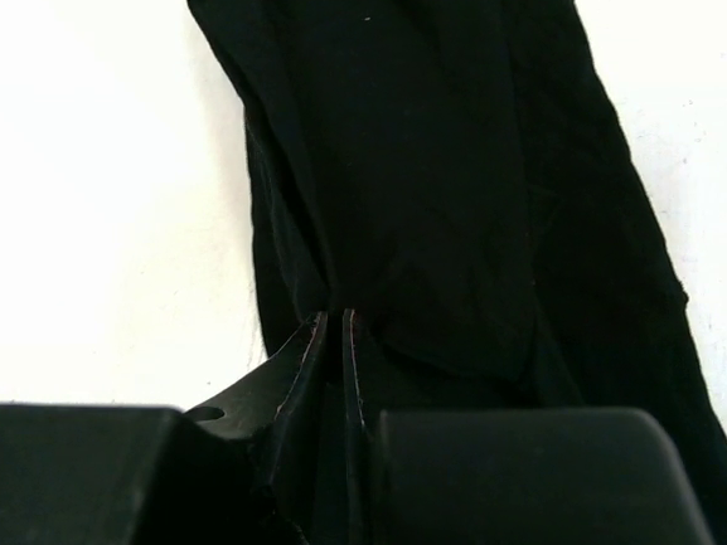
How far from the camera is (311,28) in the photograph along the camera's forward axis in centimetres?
22.0

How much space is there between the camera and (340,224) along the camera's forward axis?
200 mm

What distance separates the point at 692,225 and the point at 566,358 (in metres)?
0.084

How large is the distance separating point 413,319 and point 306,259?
0.047 m

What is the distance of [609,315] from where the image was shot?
19.4 centimetres

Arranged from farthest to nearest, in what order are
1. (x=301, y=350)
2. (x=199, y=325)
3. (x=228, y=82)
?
1. (x=228, y=82)
2. (x=199, y=325)
3. (x=301, y=350)

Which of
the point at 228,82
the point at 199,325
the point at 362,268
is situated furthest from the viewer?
the point at 228,82

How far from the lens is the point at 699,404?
18.5cm

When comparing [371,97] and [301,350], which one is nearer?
[301,350]

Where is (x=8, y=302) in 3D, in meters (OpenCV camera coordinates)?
(-0.172, 0.015, 0.234)

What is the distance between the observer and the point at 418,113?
0.689 feet

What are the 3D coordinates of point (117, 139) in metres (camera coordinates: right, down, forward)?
(-0.124, -0.067, 0.245)

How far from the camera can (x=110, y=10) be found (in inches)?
10.25

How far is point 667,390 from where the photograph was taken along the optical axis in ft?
0.610

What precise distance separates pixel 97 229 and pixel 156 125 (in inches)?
2.34

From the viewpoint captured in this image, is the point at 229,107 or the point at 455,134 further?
the point at 229,107

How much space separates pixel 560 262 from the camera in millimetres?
200

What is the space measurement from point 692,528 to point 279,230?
0.184 m

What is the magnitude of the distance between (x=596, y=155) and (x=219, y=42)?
0.559 feet

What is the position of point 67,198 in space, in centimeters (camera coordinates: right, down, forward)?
(-14.7, -3.7, 24.1)

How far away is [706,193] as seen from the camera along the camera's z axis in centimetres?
21.3
